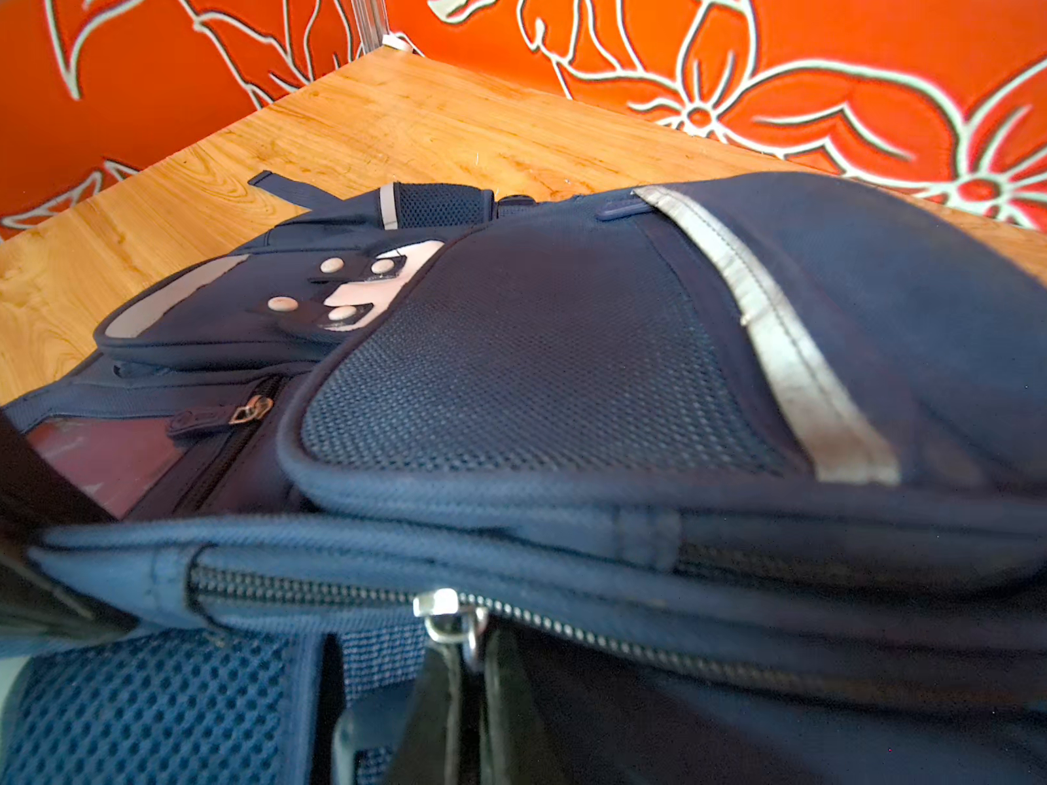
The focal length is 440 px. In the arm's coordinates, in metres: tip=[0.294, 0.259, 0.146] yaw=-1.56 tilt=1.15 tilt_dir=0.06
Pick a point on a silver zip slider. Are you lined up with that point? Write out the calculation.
Silver zip slider: pixel (456, 623)
Where the gripper would land if it went straight down: (469, 629)
Error right in the picture ~ -0.001 m
Error up in the picture ~ -0.002 m
Picture right, in the arm's axes = (cos(yaw), sin(yaw)) = (cos(-1.56), sin(-1.56)) = (0.011, -1.000)
Picture up, in the arm's axes = (-sin(yaw), cos(yaw)) = (1.000, 0.011)
Move = error right * picture right + error up * picture up = -0.001 * (0.011, -1.000) + (-0.002) * (1.000, 0.011) = (-0.002, 0.001) m
Target = tip + move = (0.294, 0.259) + (-0.002, 0.001) = (0.292, 0.260) m
Distance to move = sqrt((-0.002)**2 + 0.001**2) = 0.002 m
Lined up (within 0.02 m)? 0.002 < 0.02, so yes
